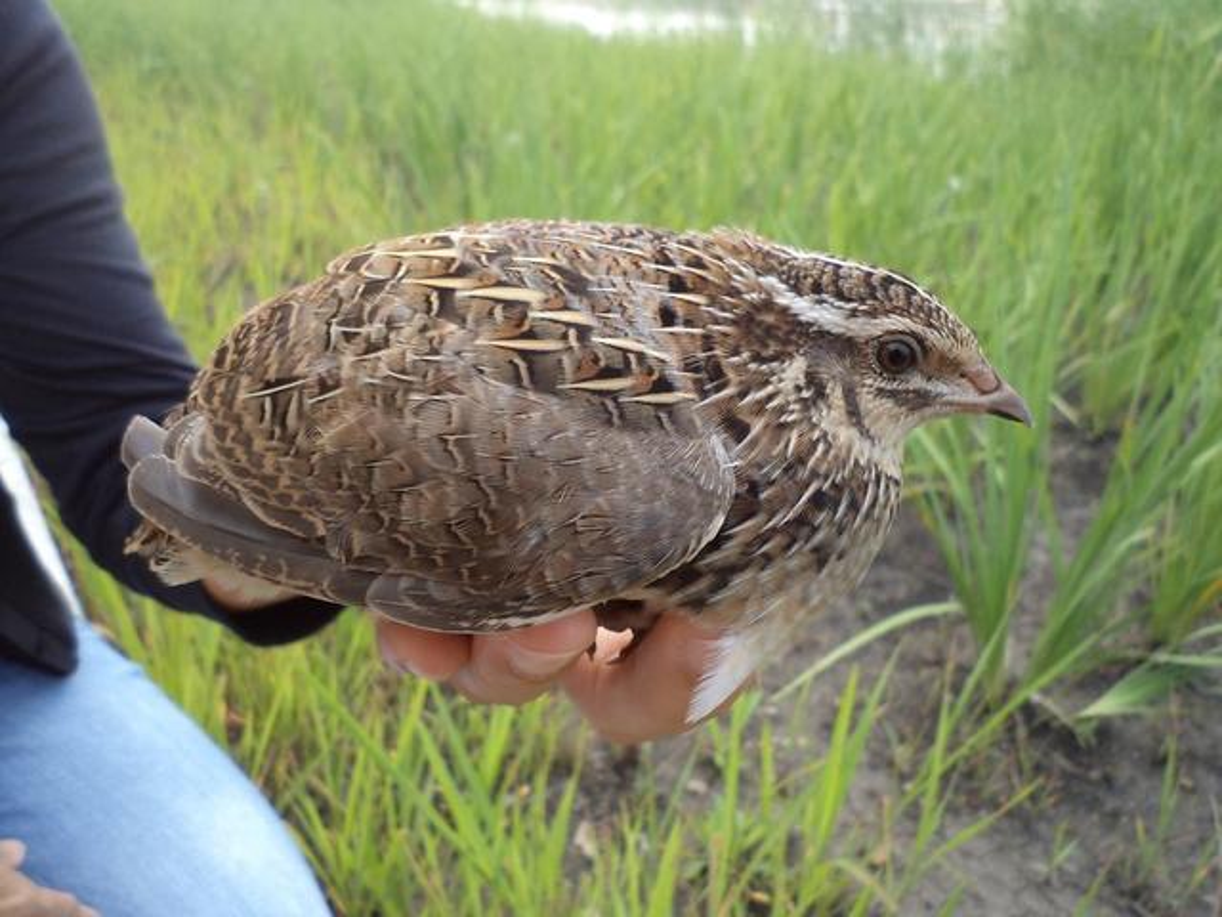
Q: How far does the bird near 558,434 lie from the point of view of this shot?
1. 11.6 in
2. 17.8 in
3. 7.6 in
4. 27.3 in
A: 1
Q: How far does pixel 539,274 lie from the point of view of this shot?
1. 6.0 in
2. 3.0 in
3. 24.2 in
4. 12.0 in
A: 4
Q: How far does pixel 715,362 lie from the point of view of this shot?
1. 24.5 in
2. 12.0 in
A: 2
